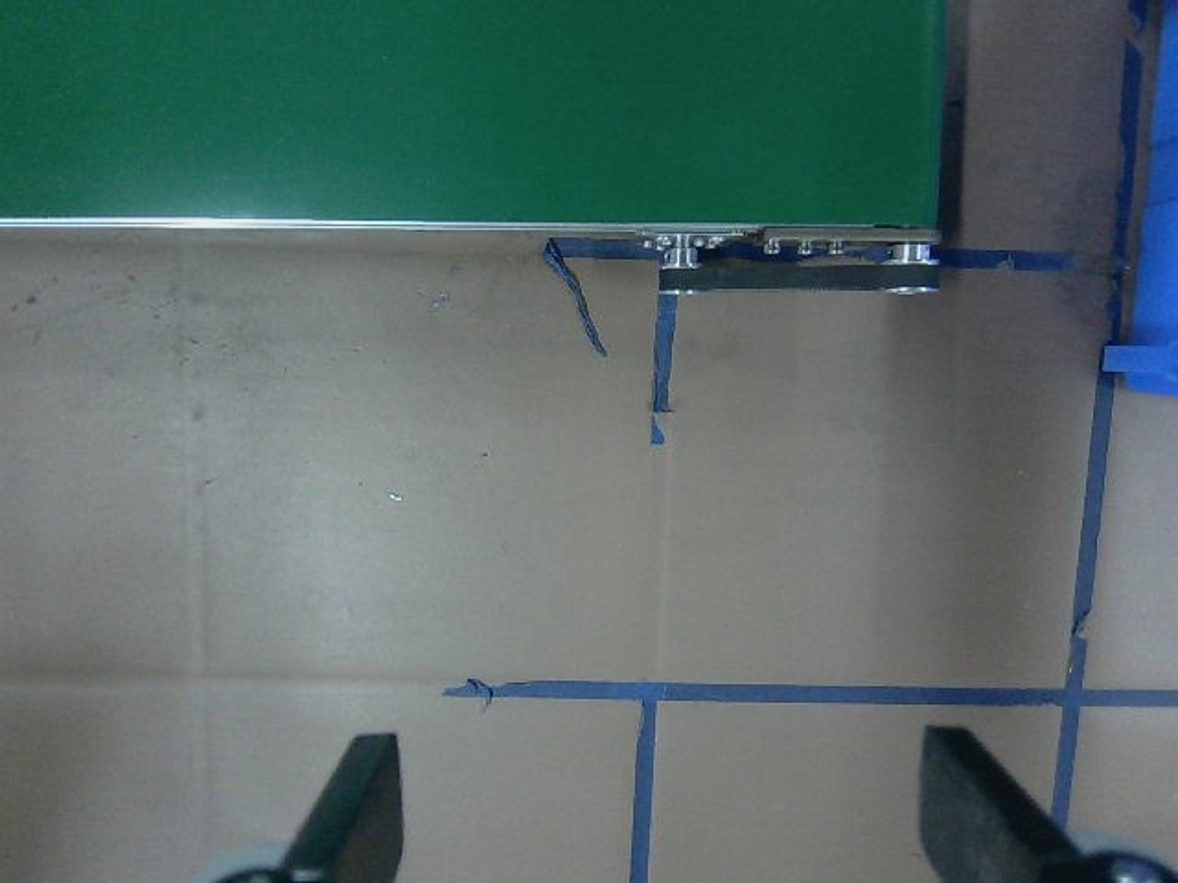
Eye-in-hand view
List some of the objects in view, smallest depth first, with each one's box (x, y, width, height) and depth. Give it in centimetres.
green conveyor belt: [0, 0, 944, 228]; 37.3 cm
blue tape: [543, 239, 64, 118]; 44.8 cm
blue tape: [554, 239, 523, 33]; 44.8 cm
blue tape: [652, 294, 27, 120]; 45.2 cm
blue tape: [629, 699, 30, 184]; 48.1 cm
blue tape: [1080, 690, 98, 18]; 48.4 cm

